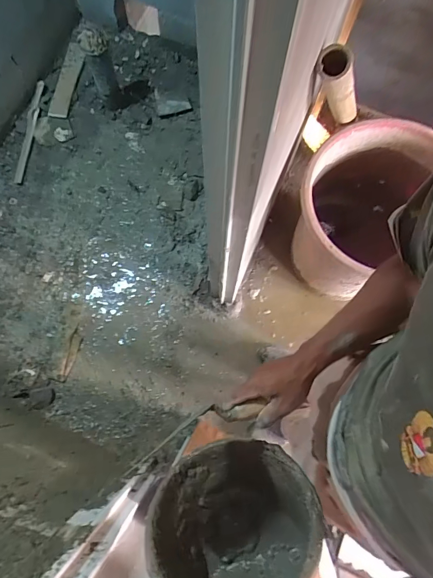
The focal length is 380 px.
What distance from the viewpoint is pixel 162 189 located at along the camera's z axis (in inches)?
60.85

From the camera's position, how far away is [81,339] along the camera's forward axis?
1431mm

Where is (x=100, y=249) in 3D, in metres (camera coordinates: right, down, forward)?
(-0.461, -0.159, 1.511)

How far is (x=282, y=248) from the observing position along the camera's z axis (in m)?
1.499

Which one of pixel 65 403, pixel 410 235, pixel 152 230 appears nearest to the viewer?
pixel 410 235

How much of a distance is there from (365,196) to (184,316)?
0.784 metres

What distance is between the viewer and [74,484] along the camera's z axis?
3.020 ft

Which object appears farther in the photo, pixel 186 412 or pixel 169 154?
pixel 169 154

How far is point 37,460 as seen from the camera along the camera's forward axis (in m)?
0.970

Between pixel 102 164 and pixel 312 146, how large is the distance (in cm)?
89.4

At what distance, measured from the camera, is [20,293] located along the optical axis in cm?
147.7

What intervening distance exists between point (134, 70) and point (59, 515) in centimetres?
164.8

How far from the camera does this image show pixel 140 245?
1517mm

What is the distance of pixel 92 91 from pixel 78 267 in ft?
2.535

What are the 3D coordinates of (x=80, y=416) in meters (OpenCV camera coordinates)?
(-0.487, 0.458, 1.366)

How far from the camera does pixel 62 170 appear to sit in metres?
1.594

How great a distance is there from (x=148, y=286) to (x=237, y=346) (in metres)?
0.417

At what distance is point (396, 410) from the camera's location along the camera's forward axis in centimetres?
34.8

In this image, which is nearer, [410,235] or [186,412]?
[410,235]

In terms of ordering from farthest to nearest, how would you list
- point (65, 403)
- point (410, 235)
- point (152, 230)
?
point (152, 230) → point (65, 403) → point (410, 235)

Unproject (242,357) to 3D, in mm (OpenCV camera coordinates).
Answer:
(95, 256, 1418)

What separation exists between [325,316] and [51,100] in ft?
4.673
